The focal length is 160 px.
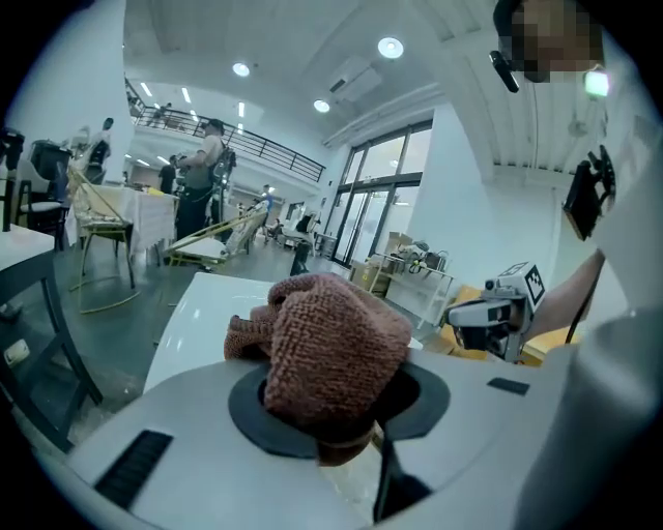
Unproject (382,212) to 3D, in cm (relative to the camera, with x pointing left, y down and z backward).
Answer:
(-123.7, -132.3, -374.3)

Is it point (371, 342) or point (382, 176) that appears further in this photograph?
point (382, 176)

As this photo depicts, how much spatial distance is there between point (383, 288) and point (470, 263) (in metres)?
1.479

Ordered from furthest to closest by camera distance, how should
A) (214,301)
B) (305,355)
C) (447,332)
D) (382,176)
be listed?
(382,176), (447,332), (214,301), (305,355)

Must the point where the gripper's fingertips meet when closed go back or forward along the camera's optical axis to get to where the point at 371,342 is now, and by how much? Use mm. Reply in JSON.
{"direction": "back", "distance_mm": 46}

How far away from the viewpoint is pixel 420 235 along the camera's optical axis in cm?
258.6

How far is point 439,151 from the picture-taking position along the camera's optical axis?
237.1 cm

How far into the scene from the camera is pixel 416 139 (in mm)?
3088

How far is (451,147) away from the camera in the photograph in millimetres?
2181

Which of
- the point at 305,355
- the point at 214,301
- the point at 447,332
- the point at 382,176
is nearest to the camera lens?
the point at 305,355

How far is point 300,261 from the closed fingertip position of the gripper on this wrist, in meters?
0.398

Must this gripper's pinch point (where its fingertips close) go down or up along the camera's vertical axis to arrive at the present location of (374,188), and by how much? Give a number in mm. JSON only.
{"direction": "up", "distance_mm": 2207}

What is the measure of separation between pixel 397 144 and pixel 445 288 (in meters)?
4.093

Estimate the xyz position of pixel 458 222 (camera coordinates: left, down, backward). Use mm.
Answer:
(-2005, -694, -2085)

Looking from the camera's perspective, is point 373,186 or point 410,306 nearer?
point 410,306

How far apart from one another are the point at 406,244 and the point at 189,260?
2.699 meters

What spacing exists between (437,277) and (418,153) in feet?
10.321

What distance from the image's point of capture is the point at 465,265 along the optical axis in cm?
192.5

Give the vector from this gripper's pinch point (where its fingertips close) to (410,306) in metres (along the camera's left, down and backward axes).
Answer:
(-1.235, 0.625, -2.227)

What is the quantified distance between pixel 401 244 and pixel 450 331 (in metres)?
1.521

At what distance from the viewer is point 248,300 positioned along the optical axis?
0.376m

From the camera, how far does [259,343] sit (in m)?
0.076

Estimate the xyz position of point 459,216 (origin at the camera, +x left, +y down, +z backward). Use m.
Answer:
(-2.032, -0.781, -2.076)

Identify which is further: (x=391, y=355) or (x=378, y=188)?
(x=378, y=188)

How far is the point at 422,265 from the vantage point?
181.5 centimetres

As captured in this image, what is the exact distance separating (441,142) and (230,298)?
410.3 centimetres

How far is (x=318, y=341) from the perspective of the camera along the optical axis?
0.062 m
